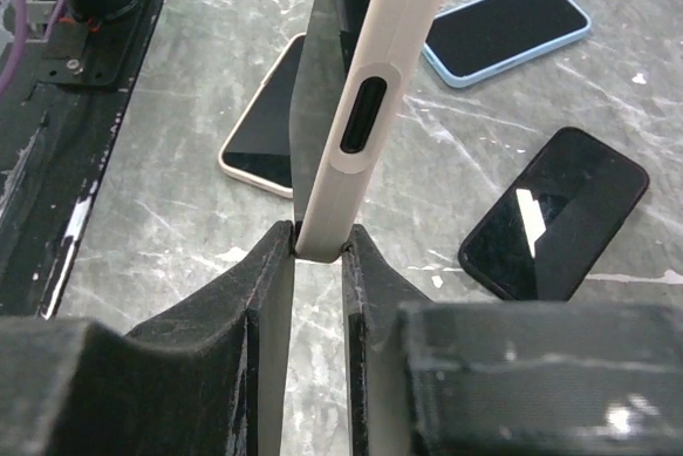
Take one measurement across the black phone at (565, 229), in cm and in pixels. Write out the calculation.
Real span ≈ 7.6 cm
Endpoints: (508, 188), (601, 255)
Span in pixels = √((601 - 508)² + (255 - 188)²) = 115 px
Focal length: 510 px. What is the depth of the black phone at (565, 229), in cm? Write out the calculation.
Distance from the camera = focal length · real span / span in pixels = 510 · 7.6 / 115 = 33.7 cm
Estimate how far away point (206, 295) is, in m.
0.092
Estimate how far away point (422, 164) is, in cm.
39.3
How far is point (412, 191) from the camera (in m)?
0.381
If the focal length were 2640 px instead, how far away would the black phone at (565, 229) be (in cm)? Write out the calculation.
Distance from the camera = focal length · real span / span in pixels = 2640 · 7.6 / 115 = 174.5 cm
